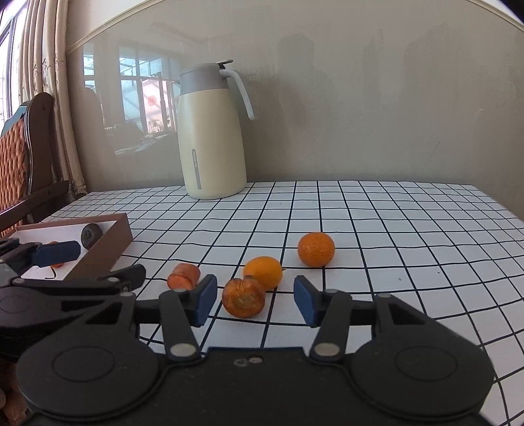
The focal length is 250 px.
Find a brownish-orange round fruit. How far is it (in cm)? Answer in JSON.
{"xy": [242, 296], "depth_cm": 18.8}
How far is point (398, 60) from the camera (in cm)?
39.1
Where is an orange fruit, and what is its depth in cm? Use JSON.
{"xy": [315, 246], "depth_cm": 24.3}
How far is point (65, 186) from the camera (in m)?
0.639
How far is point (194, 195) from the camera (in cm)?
48.5
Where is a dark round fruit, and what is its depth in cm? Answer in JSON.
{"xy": [91, 232], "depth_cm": 31.7}
